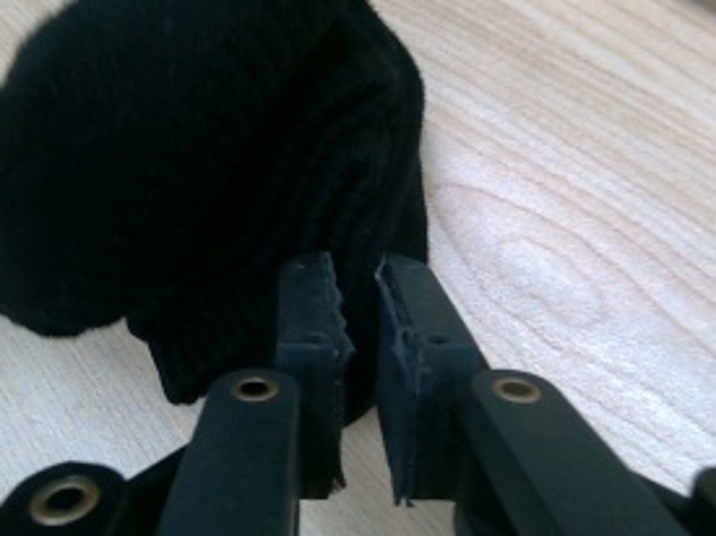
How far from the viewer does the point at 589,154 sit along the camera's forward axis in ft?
0.420

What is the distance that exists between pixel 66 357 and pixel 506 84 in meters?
0.125

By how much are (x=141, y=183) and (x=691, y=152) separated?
0.370 feet

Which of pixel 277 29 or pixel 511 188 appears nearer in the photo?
pixel 277 29

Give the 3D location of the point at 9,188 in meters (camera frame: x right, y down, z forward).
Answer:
(-0.040, -0.009, 0.060)

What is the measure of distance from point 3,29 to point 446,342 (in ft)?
0.588

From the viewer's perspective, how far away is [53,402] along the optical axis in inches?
5.17

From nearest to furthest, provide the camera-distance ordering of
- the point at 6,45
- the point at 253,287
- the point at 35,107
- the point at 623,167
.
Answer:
1. the point at 35,107
2. the point at 253,287
3. the point at 623,167
4. the point at 6,45

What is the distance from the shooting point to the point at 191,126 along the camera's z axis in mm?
59

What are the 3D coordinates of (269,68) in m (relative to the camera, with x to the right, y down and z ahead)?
(-0.010, -0.023, 0.064)

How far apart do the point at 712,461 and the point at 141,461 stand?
114 millimetres

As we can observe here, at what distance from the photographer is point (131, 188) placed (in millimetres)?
65

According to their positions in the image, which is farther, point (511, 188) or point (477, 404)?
point (511, 188)

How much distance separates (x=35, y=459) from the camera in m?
0.128

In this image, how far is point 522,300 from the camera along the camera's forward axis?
122 millimetres

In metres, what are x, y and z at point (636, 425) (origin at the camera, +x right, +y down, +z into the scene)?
(0.052, 0.030, 0.112)

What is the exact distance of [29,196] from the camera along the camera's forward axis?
6.1 centimetres

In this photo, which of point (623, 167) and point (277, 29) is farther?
point (623, 167)

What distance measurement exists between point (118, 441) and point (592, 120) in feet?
0.424

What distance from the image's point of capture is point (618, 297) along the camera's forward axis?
119 mm

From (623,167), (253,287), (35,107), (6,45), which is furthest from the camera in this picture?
(6,45)

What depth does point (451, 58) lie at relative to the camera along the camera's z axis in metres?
0.140

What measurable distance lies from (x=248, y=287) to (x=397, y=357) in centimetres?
3.1
